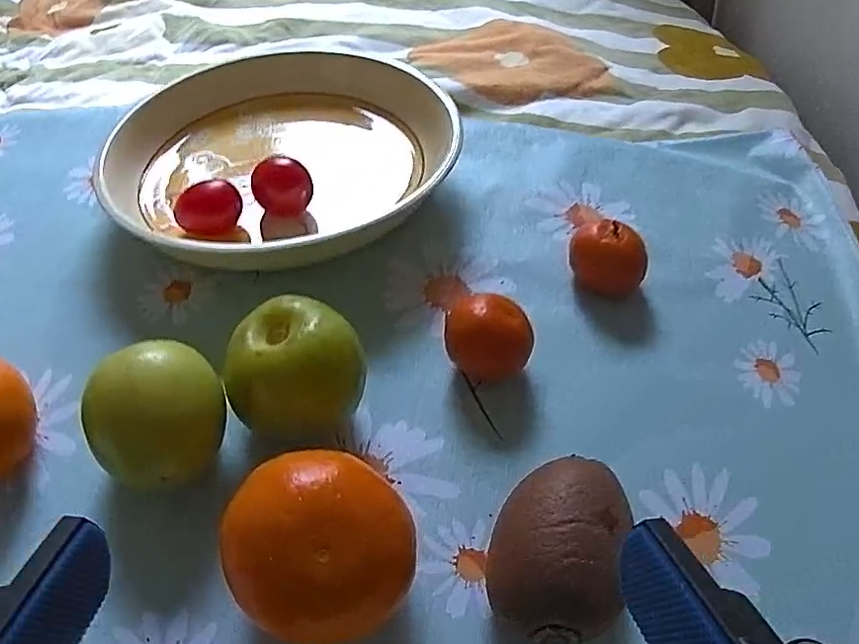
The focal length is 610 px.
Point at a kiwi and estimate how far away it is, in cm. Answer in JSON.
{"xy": [553, 586], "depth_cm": 16.4}
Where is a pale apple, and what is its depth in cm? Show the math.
Position in the image: (295, 359)
Endpoints: (224, 365), (365, 365)
Size in the image = 365 − 224 = 141 px
Real size ≈ 4.9 cm
Depth = focal length × real size / size in the image = 610 × 4.9 / 141 = 21.2 cm
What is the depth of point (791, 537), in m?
0.194
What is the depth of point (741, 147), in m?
0.364
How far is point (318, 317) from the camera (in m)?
0.211
